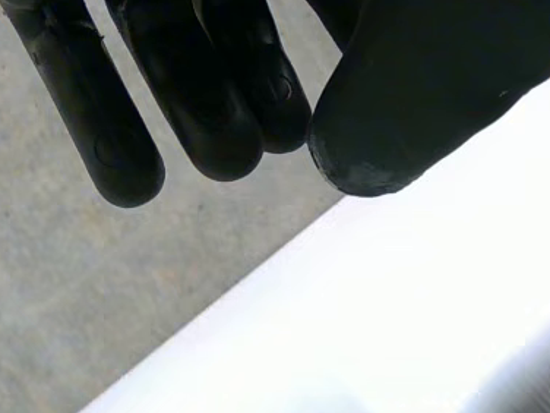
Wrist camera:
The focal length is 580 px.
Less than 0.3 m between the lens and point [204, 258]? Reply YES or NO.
NO
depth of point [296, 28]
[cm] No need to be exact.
65 cm
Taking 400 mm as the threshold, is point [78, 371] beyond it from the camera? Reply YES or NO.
YES
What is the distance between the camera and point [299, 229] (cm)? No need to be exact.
70 cm
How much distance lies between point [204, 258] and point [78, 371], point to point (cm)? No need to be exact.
18 cm
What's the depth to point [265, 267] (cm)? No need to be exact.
68 cm
